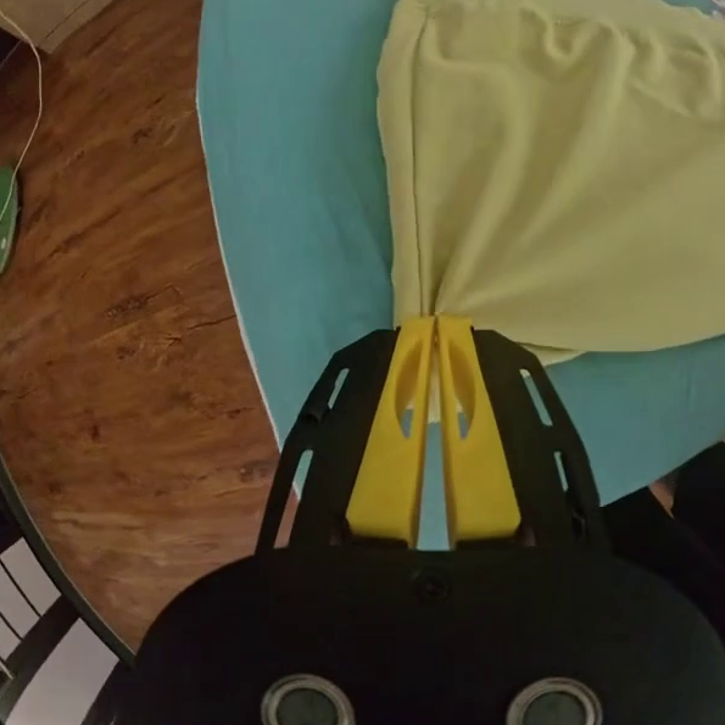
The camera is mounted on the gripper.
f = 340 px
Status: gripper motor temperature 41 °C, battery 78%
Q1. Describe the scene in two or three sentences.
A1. A black gripper with yellow fingertips is holding the edge of a pale yellow piece of fabric that lies on a blue covered surface. To the left is a brown wood-look floor, with part of a green object and a thin pale cord near the edge of the view. Some dark curved framework shows in the lower left corner.

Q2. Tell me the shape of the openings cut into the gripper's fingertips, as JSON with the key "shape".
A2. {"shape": "oval"}

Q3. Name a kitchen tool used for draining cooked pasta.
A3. a colander

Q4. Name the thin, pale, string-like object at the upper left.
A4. a cord

Q5. distance camera the spot near (313, 93)
Tell me briefly.
A5. 16.8cm or so.

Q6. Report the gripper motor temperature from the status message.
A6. 41 °C

Q7. What depth does the camera see the spot at pixel (670, 277) at? Tell me briefly.
A7. The depth is 15.2cm.

